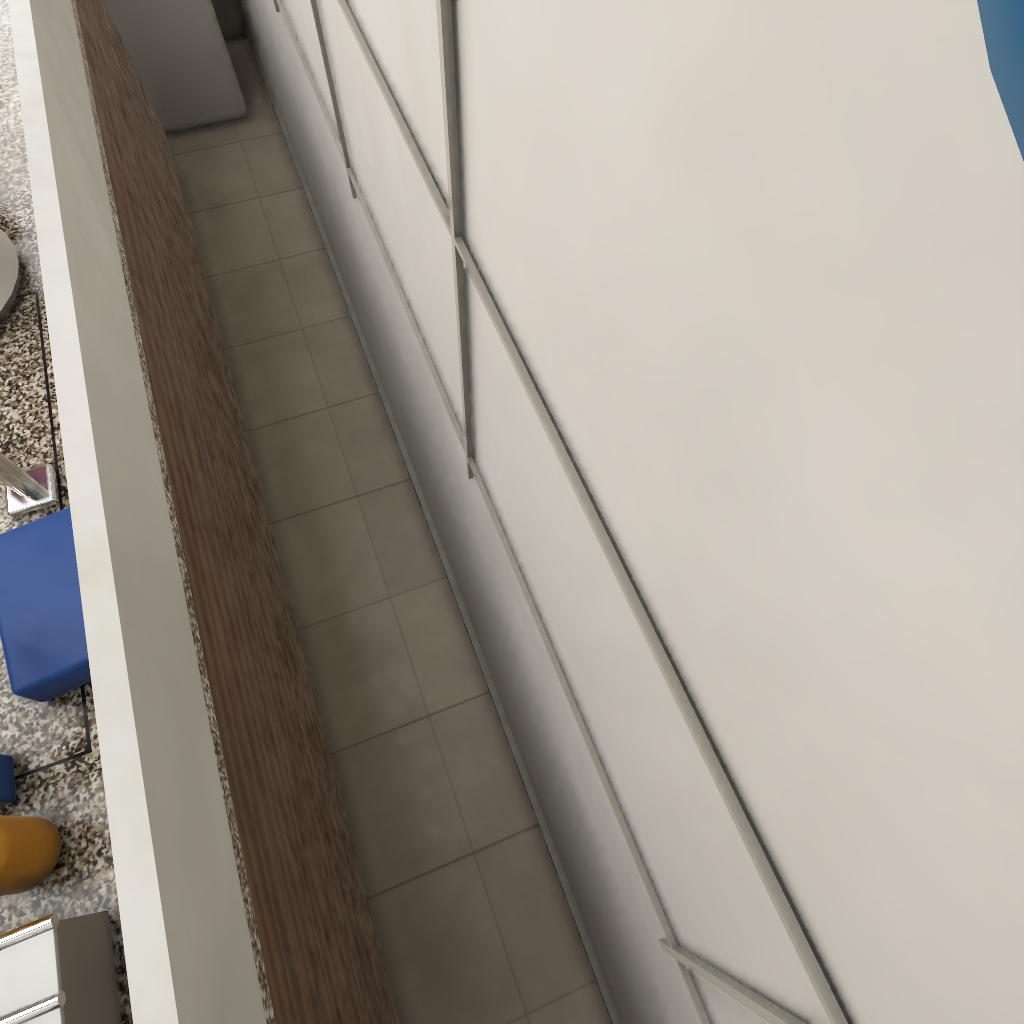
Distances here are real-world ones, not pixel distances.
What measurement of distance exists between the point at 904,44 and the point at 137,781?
0.65 meters

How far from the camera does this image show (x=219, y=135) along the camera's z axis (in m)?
2.51

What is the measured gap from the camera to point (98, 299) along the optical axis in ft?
2.81

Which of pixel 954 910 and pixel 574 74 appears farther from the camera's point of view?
pixel 574 74

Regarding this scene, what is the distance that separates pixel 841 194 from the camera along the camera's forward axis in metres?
0.15

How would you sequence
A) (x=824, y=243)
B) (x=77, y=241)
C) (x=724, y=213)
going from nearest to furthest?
(x=824, y=243), (x=724, y=213), (x=77, y=241)

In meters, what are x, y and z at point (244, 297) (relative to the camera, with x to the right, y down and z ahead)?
(-0.874, -0.701, 2.171)

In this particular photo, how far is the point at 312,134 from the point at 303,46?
39.8cm

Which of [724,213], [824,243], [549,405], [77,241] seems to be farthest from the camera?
[77,241]

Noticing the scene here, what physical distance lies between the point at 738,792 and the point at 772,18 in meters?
0.32

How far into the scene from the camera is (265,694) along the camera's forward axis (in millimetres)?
1114

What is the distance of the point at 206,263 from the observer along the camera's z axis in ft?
7.32

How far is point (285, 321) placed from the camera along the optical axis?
2.13m

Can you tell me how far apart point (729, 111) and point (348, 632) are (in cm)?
164.7

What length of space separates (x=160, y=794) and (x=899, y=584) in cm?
60.6

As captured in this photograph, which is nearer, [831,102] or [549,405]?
[831,102]

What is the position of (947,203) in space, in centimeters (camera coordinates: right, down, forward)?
(8.5, -6.0, 13.0)

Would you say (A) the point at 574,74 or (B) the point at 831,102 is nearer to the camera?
(B) the point at 831,102

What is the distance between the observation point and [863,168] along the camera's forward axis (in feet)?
0.48

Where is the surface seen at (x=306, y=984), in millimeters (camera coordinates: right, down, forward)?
(-260, 598, 841)

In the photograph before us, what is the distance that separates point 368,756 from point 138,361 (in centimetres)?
103.1

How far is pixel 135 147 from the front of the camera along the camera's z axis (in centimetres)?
163.0

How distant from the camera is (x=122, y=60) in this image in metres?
1.89
